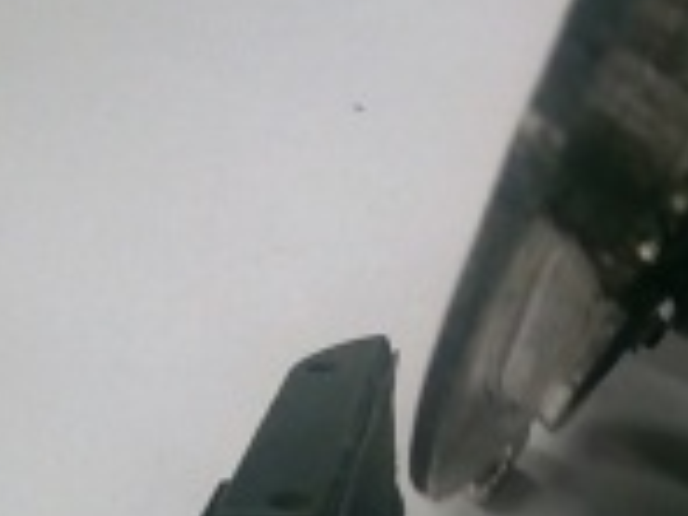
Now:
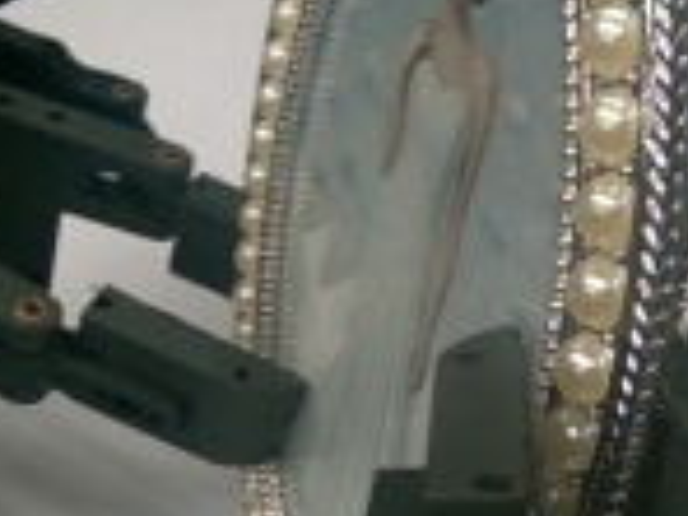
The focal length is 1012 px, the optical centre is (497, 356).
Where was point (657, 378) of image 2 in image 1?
moved
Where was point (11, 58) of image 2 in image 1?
moved
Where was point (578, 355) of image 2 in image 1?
moved
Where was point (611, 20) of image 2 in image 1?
out of view
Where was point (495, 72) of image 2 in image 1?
out of view
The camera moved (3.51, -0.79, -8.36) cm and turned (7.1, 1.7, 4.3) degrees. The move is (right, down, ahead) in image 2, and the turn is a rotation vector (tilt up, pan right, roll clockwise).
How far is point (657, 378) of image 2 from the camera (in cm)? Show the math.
Same point in image 1: it moved, so can't triangulate
Depth by eye: about 9.3 cm
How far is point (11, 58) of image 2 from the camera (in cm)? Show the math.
Same point in image 1: it moved, so can't triangulate
Depth by eye: about 21.2 cm
